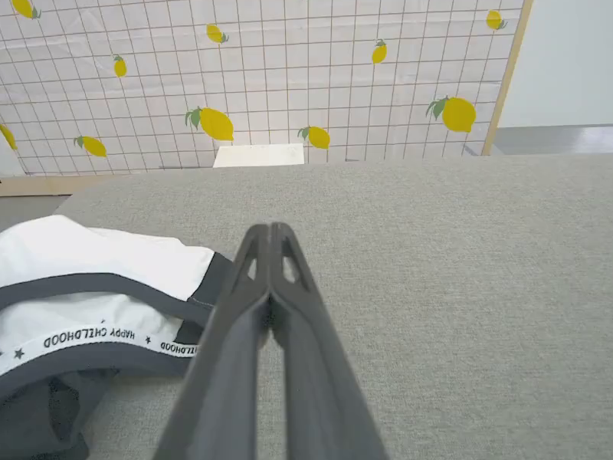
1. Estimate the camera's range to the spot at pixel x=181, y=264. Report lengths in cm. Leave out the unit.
26.4
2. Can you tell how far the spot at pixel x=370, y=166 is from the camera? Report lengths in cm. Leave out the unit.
45.3
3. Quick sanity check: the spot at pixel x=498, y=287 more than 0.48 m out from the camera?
no
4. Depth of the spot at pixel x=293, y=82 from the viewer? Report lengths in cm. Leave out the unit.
86.4
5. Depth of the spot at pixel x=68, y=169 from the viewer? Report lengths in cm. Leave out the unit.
97.2
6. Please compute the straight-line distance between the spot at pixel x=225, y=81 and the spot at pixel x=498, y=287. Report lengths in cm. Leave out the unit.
74.8
